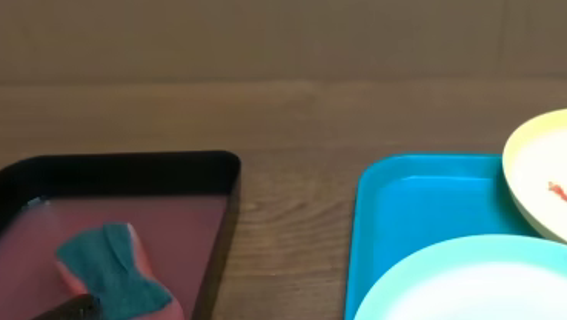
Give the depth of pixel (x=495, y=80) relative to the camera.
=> 56.4 cm
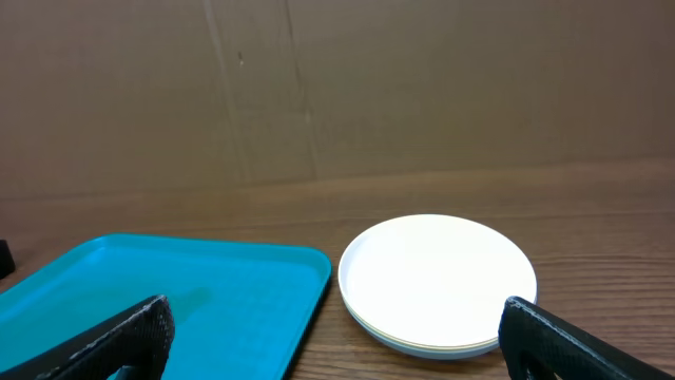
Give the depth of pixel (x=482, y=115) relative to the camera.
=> 55.5 cm
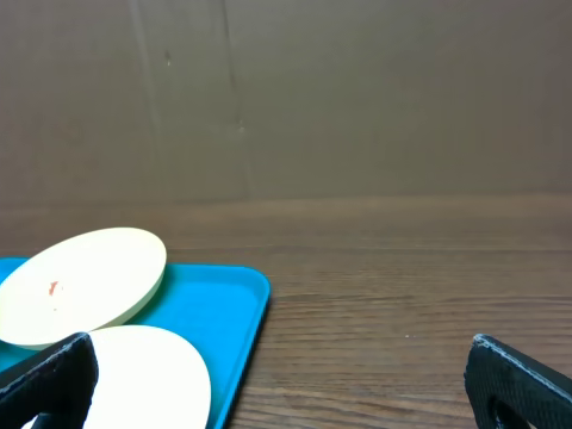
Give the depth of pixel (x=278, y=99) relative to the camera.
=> 57.3 cm
